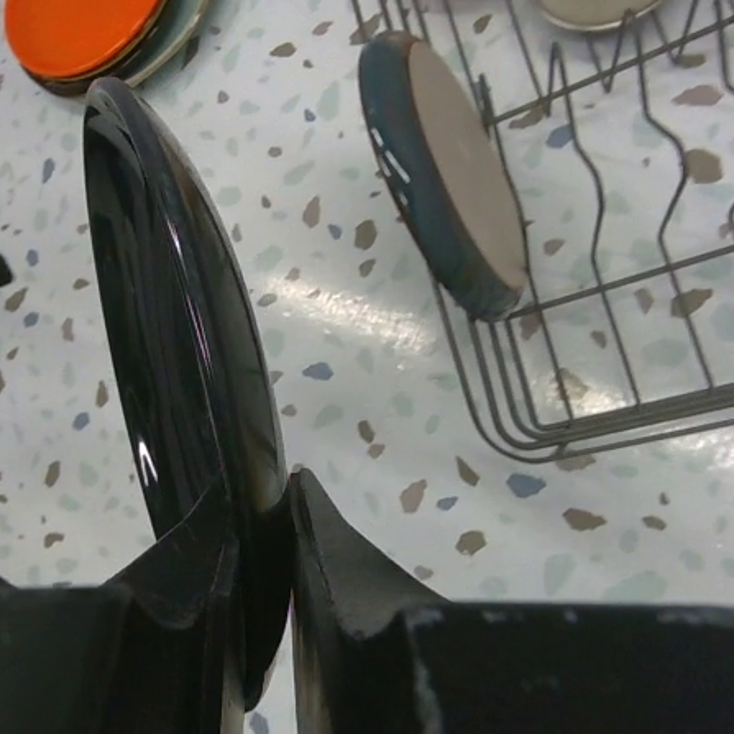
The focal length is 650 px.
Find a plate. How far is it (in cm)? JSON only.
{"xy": [439, 163], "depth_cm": 24.6}
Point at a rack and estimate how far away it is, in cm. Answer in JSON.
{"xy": [644, 337], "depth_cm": 32.4}
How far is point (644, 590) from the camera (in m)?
0.310
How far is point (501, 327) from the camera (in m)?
0.355
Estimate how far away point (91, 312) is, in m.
0.480
